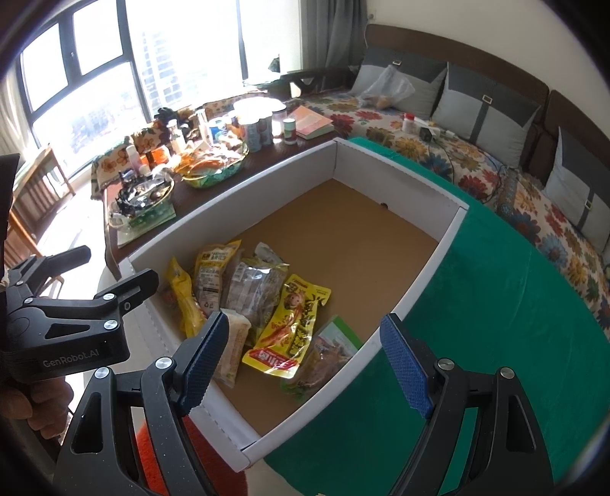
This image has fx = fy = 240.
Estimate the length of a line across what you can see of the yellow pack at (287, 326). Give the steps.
True size ~ 5.7 cm
Edge pixels: (271, 318), (311, 338)
Apparent size = sqrt((311 - 271)**2 + (338 - 318)**2) = 45 px
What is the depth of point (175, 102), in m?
2.169
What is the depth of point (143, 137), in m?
0.853
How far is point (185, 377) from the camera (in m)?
0.069
